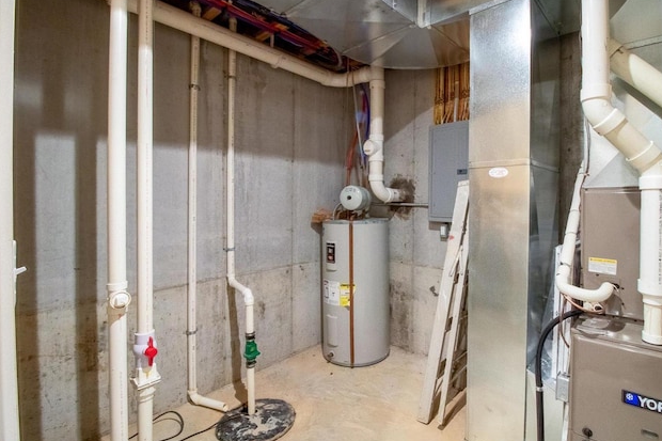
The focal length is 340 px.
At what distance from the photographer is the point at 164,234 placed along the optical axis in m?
2.19

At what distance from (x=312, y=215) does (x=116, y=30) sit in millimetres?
1976

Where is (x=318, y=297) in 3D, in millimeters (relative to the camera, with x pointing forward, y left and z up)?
(3228, 115, -725)

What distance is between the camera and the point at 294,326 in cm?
302

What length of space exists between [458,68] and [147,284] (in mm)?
2628

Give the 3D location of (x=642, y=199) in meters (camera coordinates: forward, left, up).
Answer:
(1.15, -1.05, 0.07)

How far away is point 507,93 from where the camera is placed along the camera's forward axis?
1.69 m

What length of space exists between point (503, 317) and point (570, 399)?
0.54 meters

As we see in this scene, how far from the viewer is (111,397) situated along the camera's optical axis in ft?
5.10

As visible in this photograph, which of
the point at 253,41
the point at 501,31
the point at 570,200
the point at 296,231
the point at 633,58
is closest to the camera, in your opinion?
the point at 633,58

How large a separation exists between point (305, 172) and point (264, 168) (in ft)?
1.44

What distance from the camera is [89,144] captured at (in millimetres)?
1890

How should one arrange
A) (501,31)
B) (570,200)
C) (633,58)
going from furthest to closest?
(570,200), (501,31), (633,58)

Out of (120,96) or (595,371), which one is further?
(120,96)

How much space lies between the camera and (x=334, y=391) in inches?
96.9

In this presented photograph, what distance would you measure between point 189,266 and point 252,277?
55 centimetres

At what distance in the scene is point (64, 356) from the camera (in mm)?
1825

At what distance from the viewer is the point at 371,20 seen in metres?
2.03

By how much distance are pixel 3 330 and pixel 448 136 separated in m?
2.73

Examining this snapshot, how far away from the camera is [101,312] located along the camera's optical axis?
1.95 meters

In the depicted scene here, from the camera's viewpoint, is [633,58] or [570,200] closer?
[633,58]

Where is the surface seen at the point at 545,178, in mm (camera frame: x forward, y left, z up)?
(1858, -1166, 226)
